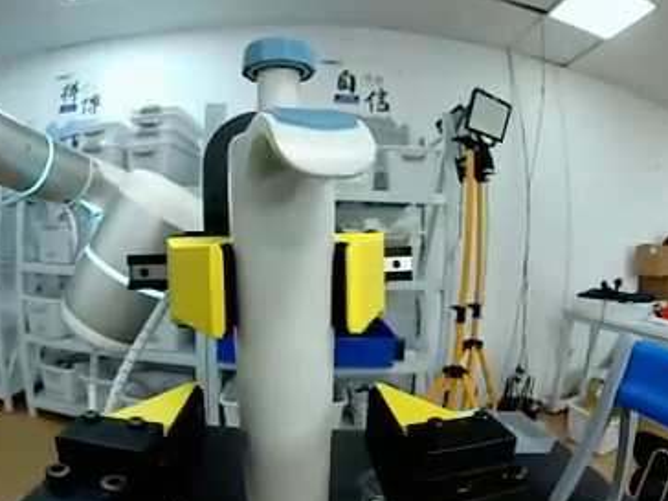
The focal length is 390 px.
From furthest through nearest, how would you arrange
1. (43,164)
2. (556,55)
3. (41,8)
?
(556,55) > (41,8) > (43,164)

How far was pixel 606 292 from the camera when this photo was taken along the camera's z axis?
6.505ft

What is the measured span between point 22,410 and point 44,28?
2.649 meters

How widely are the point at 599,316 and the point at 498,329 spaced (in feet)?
2.444

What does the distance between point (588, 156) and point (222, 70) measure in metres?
2.838

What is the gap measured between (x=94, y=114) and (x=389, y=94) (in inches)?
79.85

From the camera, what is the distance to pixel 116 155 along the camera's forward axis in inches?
68.42

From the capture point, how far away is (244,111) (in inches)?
90.46

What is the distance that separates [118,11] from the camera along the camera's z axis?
1917 millimetres

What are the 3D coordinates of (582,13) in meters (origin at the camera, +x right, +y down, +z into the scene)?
(1.671, -1.501, 1.772)

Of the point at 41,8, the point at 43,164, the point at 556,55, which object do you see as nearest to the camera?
the point at 43,164

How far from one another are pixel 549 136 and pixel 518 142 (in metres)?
0.328

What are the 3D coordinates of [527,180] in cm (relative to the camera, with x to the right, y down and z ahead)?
(139.8, -49.0, 250.4)

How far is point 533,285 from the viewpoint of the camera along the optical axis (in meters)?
2.512

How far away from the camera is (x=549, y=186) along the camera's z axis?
252.9 cm

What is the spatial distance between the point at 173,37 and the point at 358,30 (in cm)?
129.8

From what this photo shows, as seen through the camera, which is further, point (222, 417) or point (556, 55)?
point (556, 55)

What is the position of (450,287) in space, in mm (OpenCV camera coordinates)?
(575, 178, 1843)

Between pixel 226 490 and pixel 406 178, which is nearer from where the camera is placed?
pixel 226 490

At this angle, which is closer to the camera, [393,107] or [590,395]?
[590,395]

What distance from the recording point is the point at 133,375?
186.5cm

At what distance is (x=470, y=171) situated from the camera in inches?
67.41

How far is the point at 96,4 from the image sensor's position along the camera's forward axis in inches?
69.90
